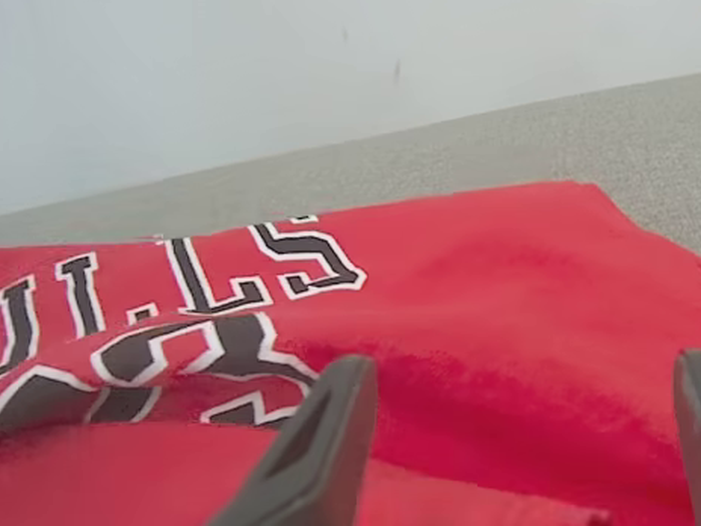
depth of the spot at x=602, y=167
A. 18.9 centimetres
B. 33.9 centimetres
B. 33.9 centimetres
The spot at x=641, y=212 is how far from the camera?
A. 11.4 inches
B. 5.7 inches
A. 11.4 inches
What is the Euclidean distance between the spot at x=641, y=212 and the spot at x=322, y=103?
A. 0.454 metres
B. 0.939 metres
A. 0.454 metres
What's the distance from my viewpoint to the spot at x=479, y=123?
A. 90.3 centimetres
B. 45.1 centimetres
B. 45.1 centimetres
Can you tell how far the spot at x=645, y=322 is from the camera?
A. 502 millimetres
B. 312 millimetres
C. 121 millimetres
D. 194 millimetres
D. 194 millimetres
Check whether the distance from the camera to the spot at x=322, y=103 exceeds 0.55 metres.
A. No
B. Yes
B. Yes
